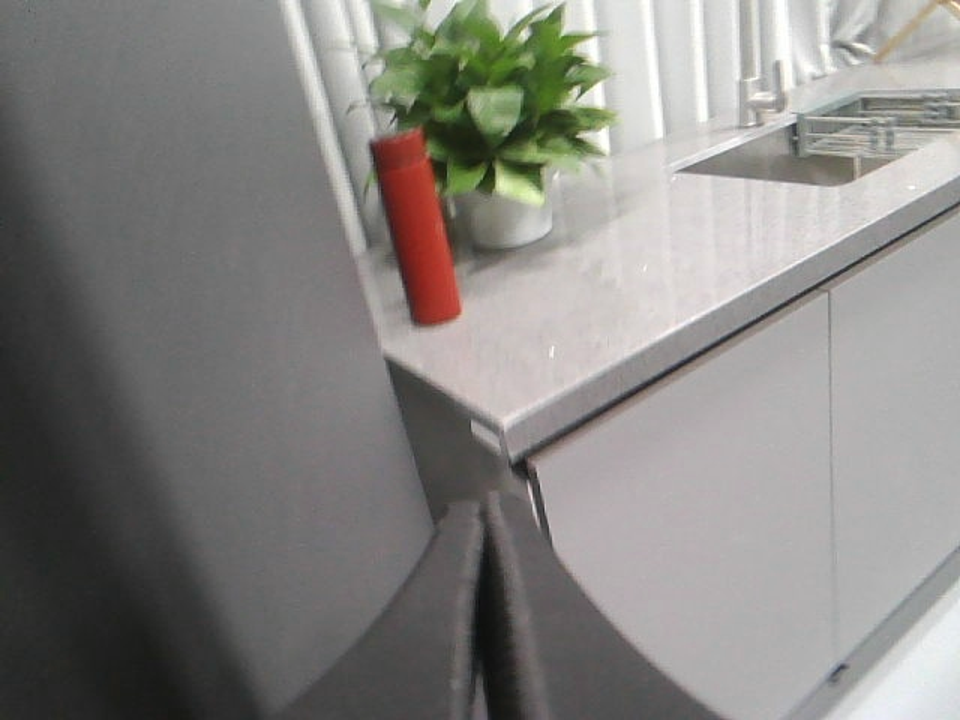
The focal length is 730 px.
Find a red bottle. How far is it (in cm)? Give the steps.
Position in the image: (416, 225)
Edge pixels: (391, 234), (443, 222)
Size in pixels = √((443 − 391)² + (234 − 222)²) = 53 px
True size ≈ 6.9 cm
Distance from the camera = focal length × true size ÷ size in pixels = 730 × 6.9 ÷ 53 = 95.0 cm
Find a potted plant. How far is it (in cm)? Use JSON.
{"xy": [488, 105], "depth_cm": 97.6}
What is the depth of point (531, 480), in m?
0.777
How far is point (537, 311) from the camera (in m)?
0.944
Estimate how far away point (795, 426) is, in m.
1.017
